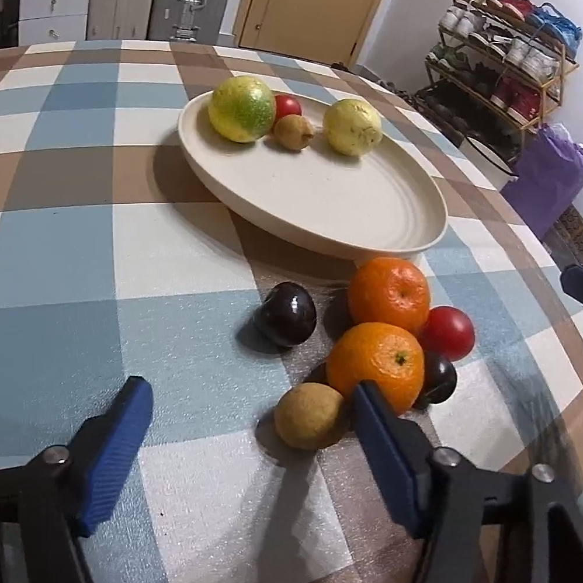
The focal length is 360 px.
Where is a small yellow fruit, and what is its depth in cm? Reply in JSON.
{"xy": [308, 415], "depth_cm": 11.4}
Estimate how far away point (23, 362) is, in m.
0.118
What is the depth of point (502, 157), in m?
1.150
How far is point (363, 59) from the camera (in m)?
2.166
